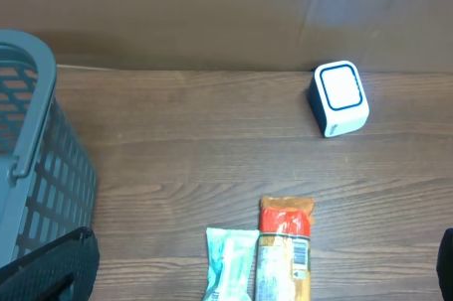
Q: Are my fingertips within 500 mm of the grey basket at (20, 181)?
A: yes
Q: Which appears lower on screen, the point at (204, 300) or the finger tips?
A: the point at (204, 300)
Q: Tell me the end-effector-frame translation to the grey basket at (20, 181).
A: left by 227 mm / down by 100 mm / forward by 175 mm
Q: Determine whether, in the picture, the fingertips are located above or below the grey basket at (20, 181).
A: below
